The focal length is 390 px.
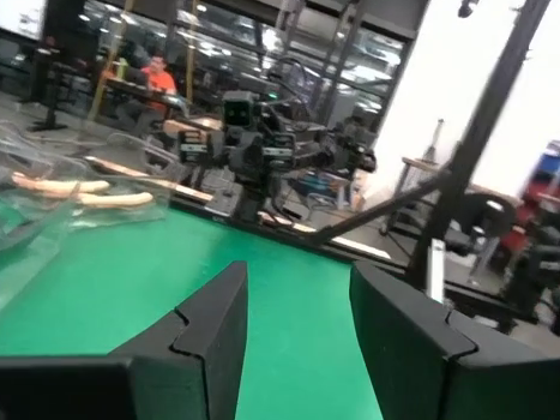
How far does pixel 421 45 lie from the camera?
4598 mm

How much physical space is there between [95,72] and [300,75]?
2071 millimetres

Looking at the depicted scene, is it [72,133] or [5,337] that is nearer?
[5,337]

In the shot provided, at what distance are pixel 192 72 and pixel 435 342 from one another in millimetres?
4807

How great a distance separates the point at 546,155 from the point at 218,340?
509.4 cm

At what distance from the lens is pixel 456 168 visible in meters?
0.739

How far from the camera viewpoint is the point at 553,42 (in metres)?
3.969

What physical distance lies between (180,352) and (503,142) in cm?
482.5

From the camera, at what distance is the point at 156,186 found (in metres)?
0.746

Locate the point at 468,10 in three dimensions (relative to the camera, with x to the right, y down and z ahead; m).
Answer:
(2.093, -2.225, 4.386)

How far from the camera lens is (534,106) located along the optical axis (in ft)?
13.603

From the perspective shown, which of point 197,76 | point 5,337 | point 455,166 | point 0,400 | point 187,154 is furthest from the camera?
point 197,76

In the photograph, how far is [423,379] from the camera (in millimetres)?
68

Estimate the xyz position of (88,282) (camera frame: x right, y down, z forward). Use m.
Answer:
(-0.213, 0.080, 0.420)

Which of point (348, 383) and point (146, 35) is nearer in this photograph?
point (348, 383)

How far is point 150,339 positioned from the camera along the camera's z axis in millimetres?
63

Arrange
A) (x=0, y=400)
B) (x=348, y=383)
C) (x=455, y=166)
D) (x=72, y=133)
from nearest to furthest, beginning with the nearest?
(x=0, y=400) < (x=348, y=383) < (x=455, y=166) < (x=72, y=133)

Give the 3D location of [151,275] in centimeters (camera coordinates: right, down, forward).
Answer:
(-16.3, 8.3, 48.4)

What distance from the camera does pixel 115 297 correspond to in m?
0.414

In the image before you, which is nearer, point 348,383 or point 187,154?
point 348,383

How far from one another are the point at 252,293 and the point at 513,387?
49.5 cm

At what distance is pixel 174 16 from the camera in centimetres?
427.6

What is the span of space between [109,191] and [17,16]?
4.764 metres
